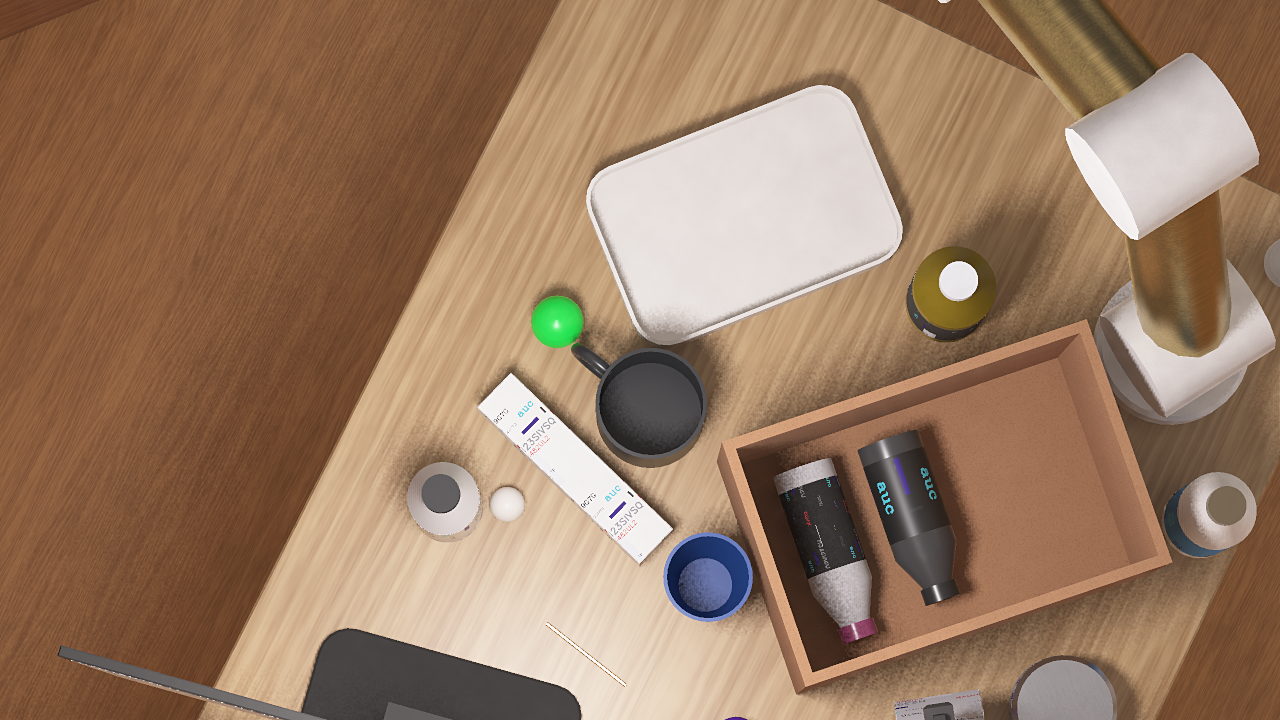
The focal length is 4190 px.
Would the bottle located at (950, 294) go between two walls 0.2 m apart? Return JSON. -> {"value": true}
